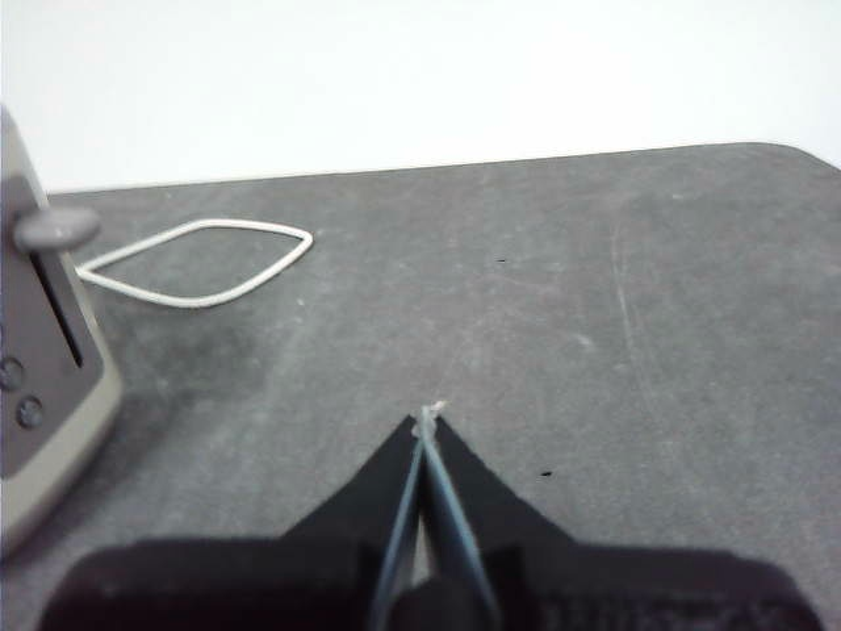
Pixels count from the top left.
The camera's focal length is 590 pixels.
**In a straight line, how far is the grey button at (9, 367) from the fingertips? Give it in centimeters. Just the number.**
21.4

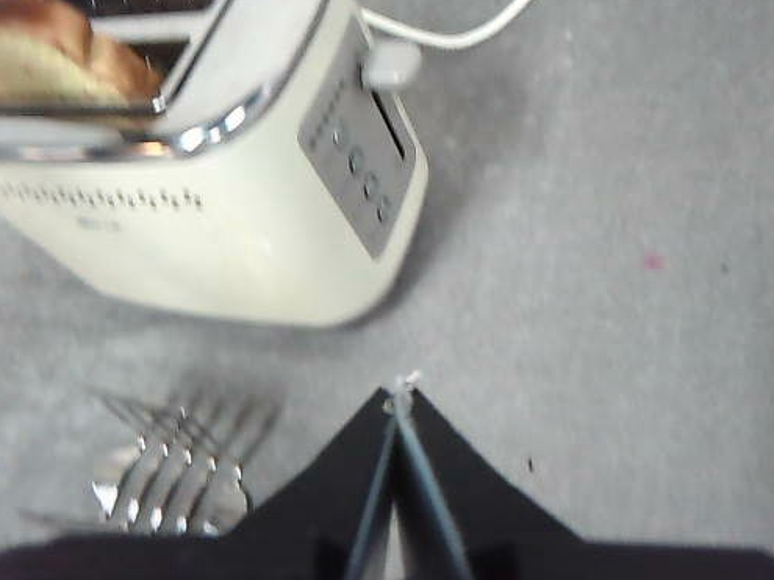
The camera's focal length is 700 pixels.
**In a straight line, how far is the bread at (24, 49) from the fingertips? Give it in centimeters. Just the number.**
27.3

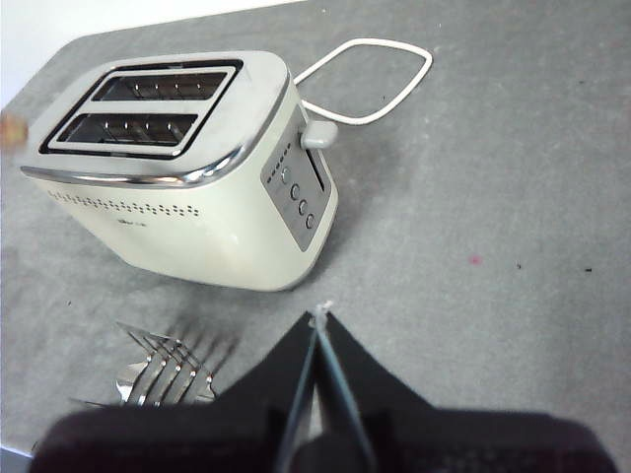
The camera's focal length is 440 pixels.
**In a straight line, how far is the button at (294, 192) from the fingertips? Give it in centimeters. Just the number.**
25.1

